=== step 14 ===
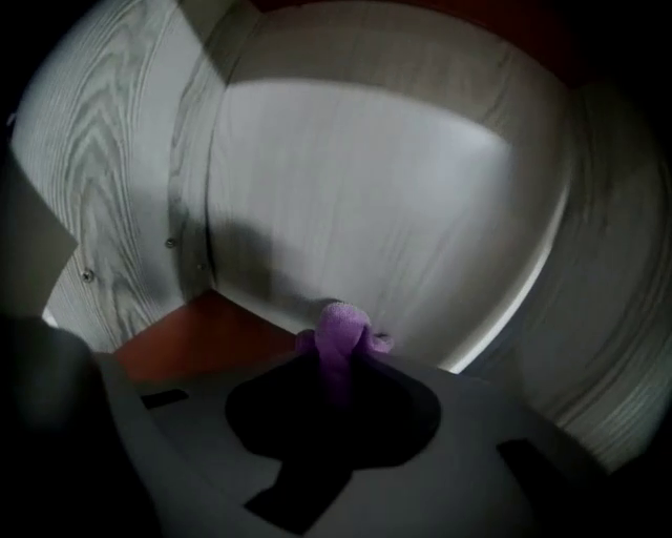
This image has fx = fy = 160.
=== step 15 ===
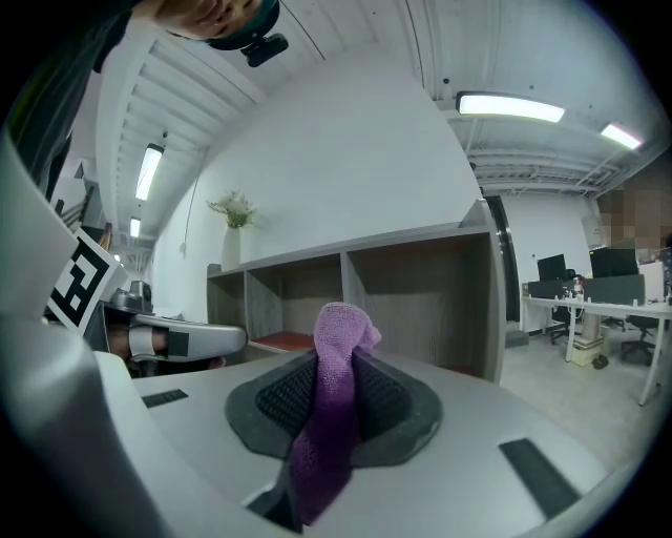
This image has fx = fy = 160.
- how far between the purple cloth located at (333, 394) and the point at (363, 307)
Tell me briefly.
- About 26.7 cm apart.
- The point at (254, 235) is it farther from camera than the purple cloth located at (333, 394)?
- yes
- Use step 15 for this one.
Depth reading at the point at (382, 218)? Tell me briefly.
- The depth is 40.3 cm.
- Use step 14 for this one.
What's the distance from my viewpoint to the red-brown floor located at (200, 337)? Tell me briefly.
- About 9.4 cm.
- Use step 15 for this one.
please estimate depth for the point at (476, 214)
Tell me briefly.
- 21.3 cm, roughly.
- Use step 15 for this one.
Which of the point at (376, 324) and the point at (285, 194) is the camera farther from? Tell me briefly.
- The point at (285, 194) is the farther one.
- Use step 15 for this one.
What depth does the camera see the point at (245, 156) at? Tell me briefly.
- About 77.3 cm from the camera.
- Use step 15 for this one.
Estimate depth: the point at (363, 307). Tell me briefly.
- Somewhere near 35.2 cm.
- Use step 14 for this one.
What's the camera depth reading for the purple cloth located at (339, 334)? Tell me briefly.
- The camera is 9.4 cm from the purple cloth located at (339, 334).
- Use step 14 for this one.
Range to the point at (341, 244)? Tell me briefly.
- Estimated at 9.5 cm.
